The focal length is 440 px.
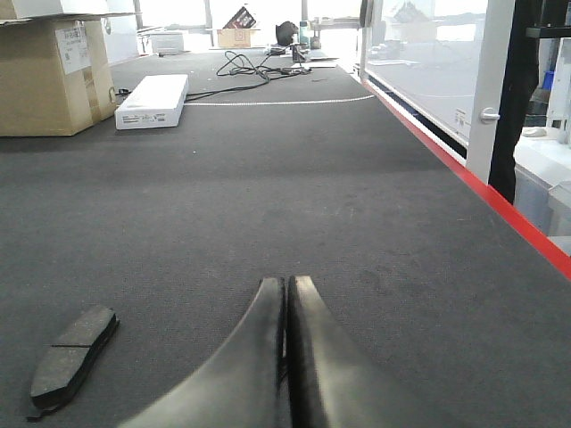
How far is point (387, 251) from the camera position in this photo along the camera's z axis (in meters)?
0.499

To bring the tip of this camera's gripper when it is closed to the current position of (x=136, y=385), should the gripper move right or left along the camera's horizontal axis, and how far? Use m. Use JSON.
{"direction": "left", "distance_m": 0.111}

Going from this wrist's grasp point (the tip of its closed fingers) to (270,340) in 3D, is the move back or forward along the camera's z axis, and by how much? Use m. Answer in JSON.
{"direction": "back", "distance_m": 0.035}

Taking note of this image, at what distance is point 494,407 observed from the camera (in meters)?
0.306

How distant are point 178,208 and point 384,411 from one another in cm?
58.9

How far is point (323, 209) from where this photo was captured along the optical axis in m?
0.613

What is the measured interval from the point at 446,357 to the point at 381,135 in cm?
65.6

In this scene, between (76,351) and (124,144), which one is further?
(124,144)

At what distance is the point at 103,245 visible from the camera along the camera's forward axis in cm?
53.4

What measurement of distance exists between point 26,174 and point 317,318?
0.828 metres

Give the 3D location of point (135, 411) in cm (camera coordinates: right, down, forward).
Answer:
(-10.4, 14.9, 31.2)

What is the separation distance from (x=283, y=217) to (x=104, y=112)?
0.776 meters

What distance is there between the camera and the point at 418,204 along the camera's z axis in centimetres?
61.5

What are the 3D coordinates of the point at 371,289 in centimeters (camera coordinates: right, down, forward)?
(8.6, 8.8, 43.4)

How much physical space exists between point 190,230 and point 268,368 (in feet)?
1.642

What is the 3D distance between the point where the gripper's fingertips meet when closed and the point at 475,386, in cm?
26.8

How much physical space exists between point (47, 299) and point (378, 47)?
4.703 feet

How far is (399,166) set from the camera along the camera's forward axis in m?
0.764

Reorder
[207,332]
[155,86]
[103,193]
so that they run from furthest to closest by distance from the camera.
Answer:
1. [155,86]
2. [103,193]
3. [207,332]

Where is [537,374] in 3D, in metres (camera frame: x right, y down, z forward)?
(0.190, 0.130, 0.332)

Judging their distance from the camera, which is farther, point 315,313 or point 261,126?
point 261,126

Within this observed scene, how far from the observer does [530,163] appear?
1.748 m

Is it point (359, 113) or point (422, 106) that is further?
point (359, 113)

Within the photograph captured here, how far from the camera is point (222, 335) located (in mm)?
379

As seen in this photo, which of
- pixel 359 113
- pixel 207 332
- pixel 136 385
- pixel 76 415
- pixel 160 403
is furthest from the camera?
pixel 359 113

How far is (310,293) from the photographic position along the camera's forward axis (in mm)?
104

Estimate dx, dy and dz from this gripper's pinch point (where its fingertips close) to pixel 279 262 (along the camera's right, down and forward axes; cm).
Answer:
(-0.5, 3.9, 36.3)
